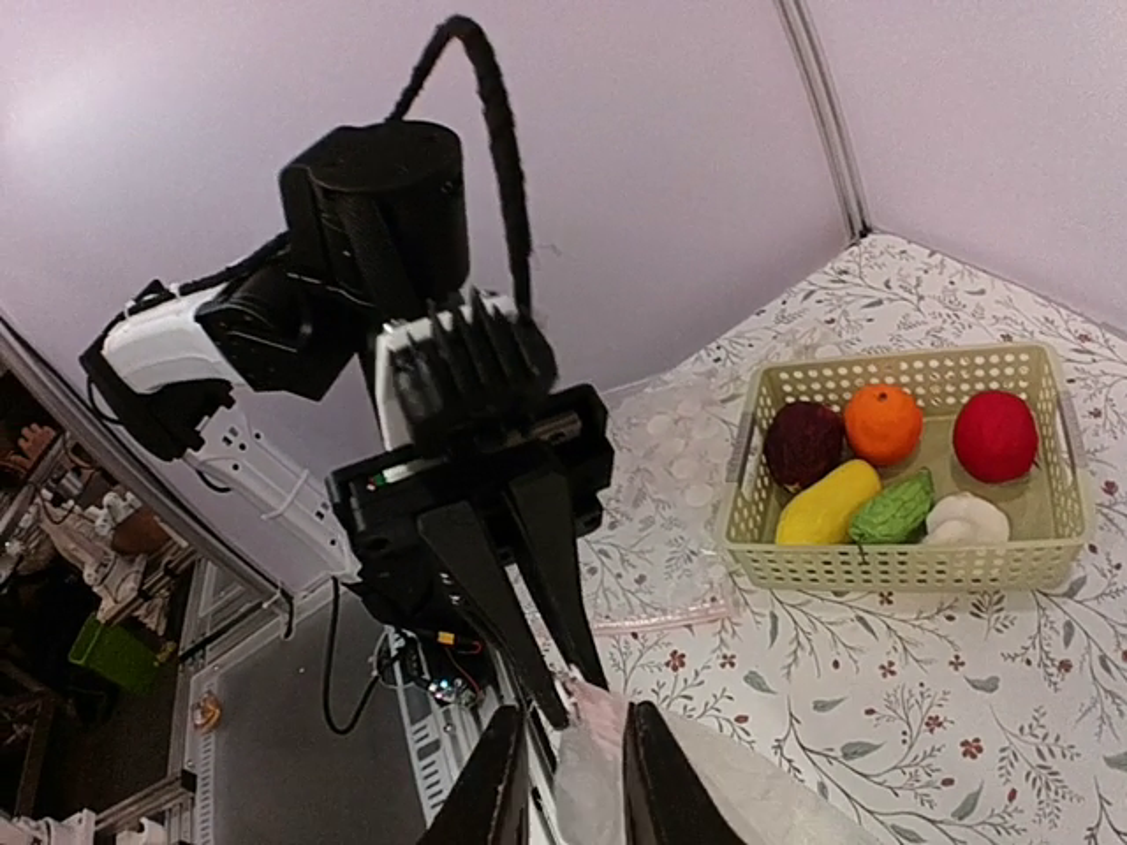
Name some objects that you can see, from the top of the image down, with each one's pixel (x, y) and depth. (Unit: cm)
orange fruit: [883, 421], 47.0 cm
red fruit: [995, 437], 39.5 cm
dark purple fruit: [803, 442], 49.9 cm
beige plastic basket: [1052, 514], 37.9 cm
yellow mango: [821, 514], 44.5 cm
green vegetable: [895, 516], 39.6 cm
green plastic bin: [111, 652], 215.6 cm

